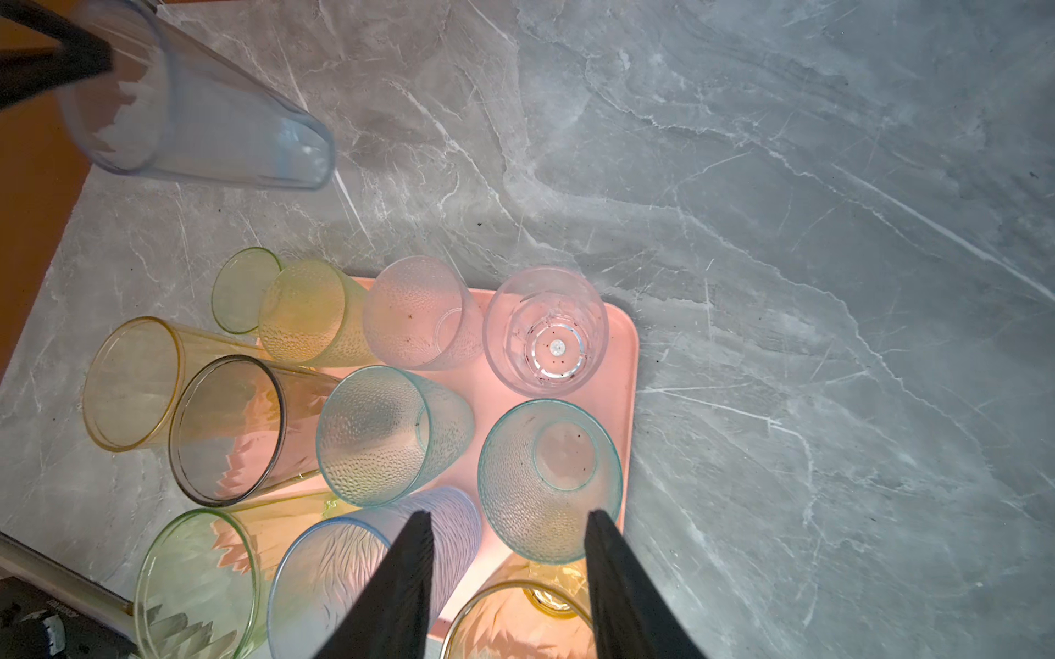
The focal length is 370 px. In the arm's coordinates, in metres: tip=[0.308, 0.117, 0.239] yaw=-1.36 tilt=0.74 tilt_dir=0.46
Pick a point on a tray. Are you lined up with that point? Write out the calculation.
Tray: at (602, 396)
Where the gripper would land, going straight down: (563, 474)
Error right in the image ≈ 0.023 m
Error up in the image ≈ 0.046 m
Image right, in the arm's axes = (cos(yaw), sin(yaw)) = (cos(-1.36), sin(-1.36)) = (0.209, -0.978)
Image up, in the arm's axes = (-sin(yaw), cos(yaw)) = (0.978, 0.209)
Move = error right × image right + error up × image up = 0.023 × (0.209, -0.978) + 0.046 × (0.978, 0.209) = (0.050, -0.013) m
Target = tip + move = (0.308, 0.117) + (0.050, -0.013) = (0.358, 0.104) m
Distance to move = √(0.050² + (-0.013)²) = 0.052 m
Lined up (within 0.02 m)? 0.052 ≥ 0.02, so no
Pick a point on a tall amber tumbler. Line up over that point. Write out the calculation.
Tall amber tumbler: at (151, 355)
Where the gripper would land, going straight down: (563, 474)
Error right in the image ≈ -0.281 m
Error up in the image ≈ 0.065 m
Image right, in the arm's axes = (cos(yaw), sin(yaw)) = (cos(-1.36), sin(-1.36)) = (0.209, -0.978)
Image up, in the arm's axes = (-sin(yaw), cos(yaw)) = (0.978, 0.209)
Move = error right × image right + error up × image up = -0.281 × (0.209, -0.978) + 0.065 × (0.978, 0.209) = (0.005, 0.288) m
Target = tip + move = (0.308, 0.117) + (0.005, 0.288) = (0.313, 0.405) m
Distance to move = √(0.005² + 0.288²) = 0.288 m
Lined up already (within 0.02 m)? 0.288 ≥ 0.02, so no
